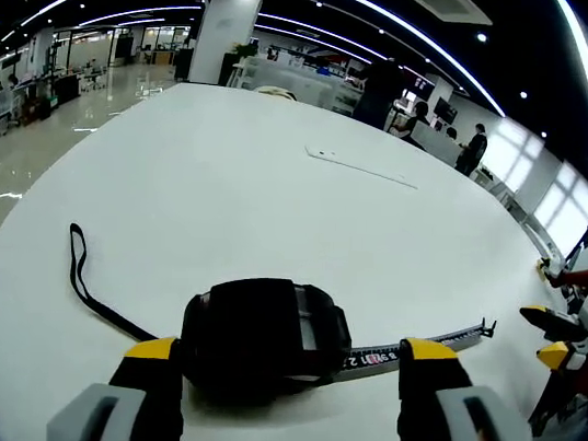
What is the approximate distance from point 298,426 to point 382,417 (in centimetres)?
6.7

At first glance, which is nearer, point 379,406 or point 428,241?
point 379,406

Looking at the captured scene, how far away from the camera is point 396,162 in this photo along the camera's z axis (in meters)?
0.635

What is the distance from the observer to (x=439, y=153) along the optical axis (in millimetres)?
1728

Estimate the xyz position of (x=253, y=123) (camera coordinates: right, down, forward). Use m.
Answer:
(-0.095, -0.227, 0.500)

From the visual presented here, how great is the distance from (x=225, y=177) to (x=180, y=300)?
180mm

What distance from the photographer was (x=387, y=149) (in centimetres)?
72.4

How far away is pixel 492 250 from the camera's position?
1.424 feet

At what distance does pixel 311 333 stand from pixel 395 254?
0.229 meters

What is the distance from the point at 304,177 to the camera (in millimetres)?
355

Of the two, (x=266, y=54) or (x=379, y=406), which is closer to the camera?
(x=379, y=406)

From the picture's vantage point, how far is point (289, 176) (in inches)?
13.46

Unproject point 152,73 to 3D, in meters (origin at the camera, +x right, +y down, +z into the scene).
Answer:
(-3.122, -3.300, 3.625)

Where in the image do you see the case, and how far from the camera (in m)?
[264, 333], 0.077 m

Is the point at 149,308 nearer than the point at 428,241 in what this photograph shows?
Yes

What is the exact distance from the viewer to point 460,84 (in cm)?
432.3

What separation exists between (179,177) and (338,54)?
6.577m

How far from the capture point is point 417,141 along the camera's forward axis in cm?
164.1
